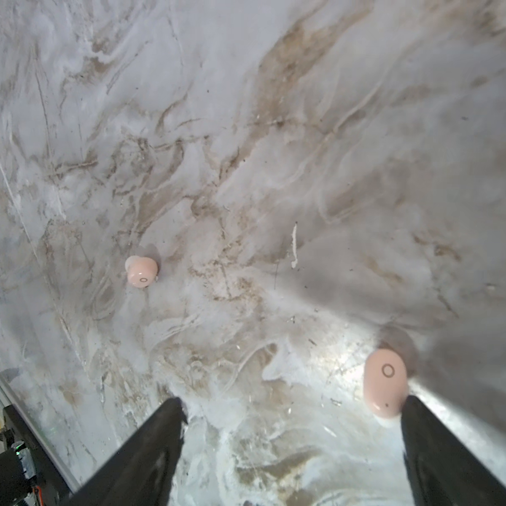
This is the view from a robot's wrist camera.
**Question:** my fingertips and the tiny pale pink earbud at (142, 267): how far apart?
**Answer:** Roughly 13.1 cm.

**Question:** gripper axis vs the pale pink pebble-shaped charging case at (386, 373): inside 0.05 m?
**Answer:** Yes.

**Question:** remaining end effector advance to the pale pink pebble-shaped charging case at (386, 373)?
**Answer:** Roughly 1.2 cm.

